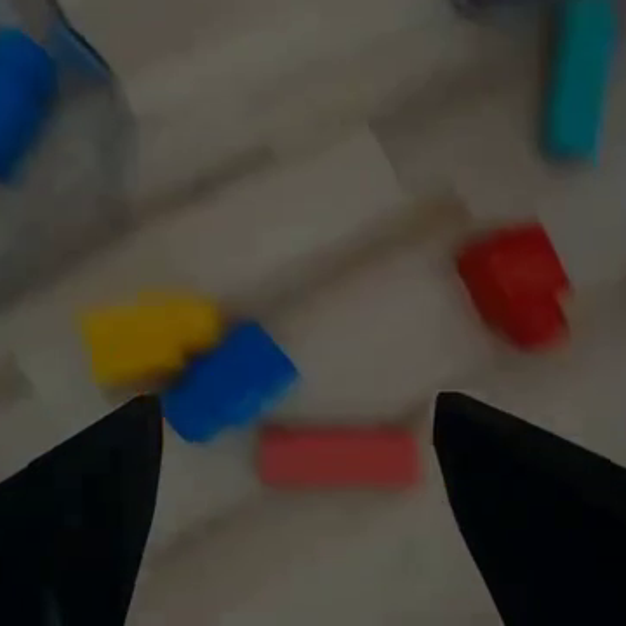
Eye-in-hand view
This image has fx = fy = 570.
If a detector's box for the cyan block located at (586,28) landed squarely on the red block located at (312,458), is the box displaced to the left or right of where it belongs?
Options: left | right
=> left
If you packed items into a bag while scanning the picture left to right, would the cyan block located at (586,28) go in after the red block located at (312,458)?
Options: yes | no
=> yes
